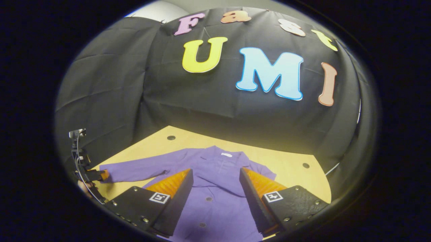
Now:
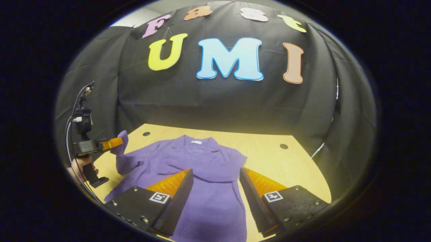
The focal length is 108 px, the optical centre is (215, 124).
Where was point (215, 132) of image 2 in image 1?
[244, 145]
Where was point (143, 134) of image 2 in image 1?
[168, 138]
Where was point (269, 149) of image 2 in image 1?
[293, 168]
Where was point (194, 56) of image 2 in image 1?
[234, 64]
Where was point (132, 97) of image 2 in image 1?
[159, 97]
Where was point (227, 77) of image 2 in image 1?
[268, 92]
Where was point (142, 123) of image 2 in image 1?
[166, 125]
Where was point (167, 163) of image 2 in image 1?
[196, 174]
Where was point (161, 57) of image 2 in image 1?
[198, 59]
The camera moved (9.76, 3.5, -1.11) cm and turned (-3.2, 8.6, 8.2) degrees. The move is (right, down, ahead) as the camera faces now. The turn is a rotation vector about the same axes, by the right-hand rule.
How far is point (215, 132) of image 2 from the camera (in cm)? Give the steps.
In image 1: (244, 145)
Lens distortion: too large to triangulate
Depth ≈ 65.9 cm
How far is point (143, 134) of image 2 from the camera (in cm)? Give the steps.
In image 1: (168, 138)
Lens distortion: too large to triangulate
Depth ≈ 58.6 cm
